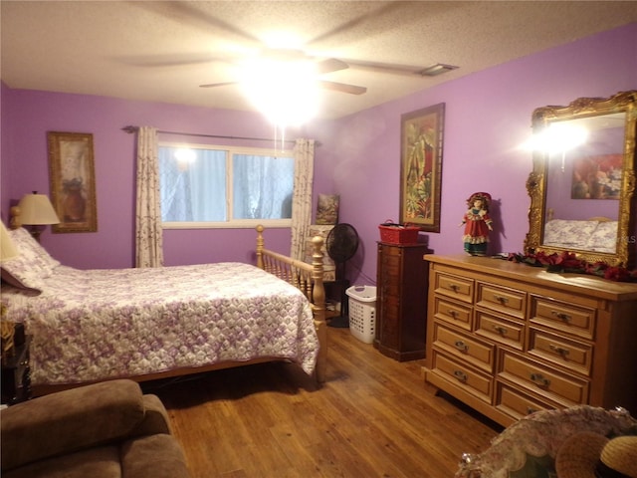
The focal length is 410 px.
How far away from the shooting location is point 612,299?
177 centimetres

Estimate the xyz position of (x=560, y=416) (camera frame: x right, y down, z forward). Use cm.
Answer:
(72, 52, 120)

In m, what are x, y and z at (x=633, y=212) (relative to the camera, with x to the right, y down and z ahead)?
(1.67, -0.14, 2.16)

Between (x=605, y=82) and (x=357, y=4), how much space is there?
4.85ft

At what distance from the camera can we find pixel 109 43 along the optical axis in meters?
2.56

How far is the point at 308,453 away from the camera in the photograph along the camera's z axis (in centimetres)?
218

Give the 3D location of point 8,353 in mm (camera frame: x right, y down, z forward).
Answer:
(-1386, 510, 1821)

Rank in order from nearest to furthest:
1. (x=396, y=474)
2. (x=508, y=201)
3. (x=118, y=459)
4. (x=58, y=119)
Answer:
(x=118, y=459) → (x=396, y=474) → (x=508, y=201) → (x=58, y=119)

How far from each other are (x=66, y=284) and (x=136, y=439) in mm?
1812

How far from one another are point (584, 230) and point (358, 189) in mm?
2583

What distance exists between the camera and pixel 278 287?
2.98 metres

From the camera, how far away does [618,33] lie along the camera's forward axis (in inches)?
88.5

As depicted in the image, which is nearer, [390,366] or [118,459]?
[118,459]

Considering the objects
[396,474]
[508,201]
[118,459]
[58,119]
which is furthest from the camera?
[58,119]

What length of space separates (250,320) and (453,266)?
139 centimetres

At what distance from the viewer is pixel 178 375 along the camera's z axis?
2.82m

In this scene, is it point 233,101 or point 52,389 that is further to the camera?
point 233,101

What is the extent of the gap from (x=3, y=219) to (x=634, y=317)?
452 cm

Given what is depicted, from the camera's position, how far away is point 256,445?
2244mm

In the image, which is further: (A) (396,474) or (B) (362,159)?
(B) (362,159)

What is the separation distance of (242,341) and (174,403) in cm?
61

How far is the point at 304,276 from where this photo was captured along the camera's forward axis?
12.0 feet

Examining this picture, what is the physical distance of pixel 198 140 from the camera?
4.49 m
